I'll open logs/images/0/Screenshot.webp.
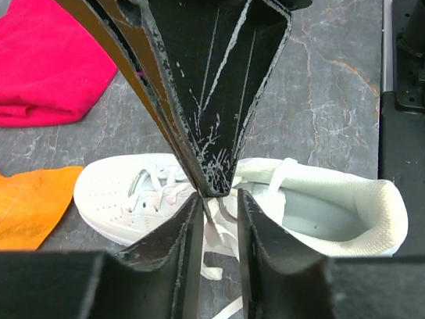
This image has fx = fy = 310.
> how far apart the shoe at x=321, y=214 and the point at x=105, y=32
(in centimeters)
21.7 cm.
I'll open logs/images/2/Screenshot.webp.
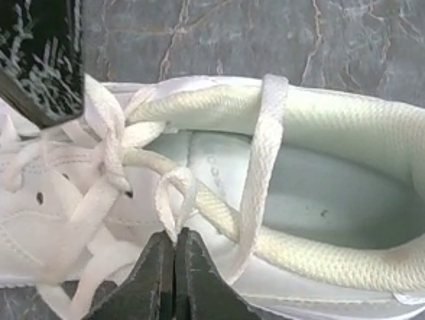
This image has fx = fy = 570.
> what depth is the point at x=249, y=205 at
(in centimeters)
16.4 cm.
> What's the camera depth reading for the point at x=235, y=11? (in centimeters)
30.7 cm.
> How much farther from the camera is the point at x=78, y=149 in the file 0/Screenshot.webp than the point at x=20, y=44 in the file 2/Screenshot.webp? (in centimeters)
25.3 cm.
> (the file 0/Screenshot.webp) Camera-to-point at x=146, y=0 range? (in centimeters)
8.7 cm.
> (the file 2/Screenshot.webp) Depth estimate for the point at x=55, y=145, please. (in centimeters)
18.0 cm.
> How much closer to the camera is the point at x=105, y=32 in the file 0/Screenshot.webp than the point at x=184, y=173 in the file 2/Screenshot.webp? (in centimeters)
4.9 cm.
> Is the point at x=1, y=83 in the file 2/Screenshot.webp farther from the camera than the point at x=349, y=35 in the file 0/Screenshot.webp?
No.
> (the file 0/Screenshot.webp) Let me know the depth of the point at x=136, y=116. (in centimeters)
38.8 cm.
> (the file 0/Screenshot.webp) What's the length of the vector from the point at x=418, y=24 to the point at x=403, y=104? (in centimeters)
9.0 cm.
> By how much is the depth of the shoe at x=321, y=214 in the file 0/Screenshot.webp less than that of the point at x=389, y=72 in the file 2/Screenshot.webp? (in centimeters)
3.9 cm.
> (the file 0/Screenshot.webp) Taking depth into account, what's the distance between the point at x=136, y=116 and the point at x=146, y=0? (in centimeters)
31.0 cm.
